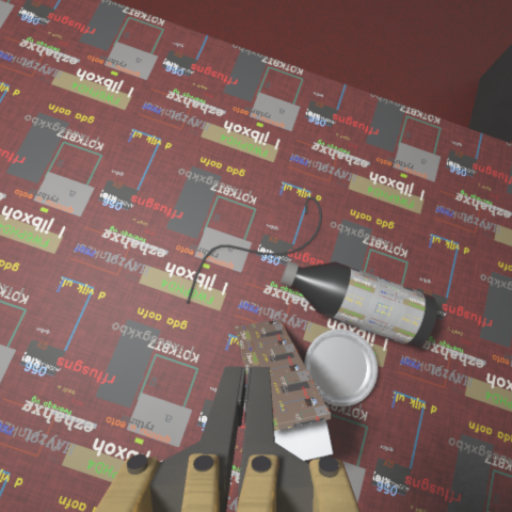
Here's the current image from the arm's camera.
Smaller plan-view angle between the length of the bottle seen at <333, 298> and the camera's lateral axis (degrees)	19 deg
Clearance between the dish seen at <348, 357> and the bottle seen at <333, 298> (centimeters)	1 centimetre
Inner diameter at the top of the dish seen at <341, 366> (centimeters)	9 centimetres
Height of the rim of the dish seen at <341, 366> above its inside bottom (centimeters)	1 centimetre
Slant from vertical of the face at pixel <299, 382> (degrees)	27 deg
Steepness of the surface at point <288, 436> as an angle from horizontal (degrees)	0 deg
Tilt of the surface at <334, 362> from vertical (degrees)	90 deg
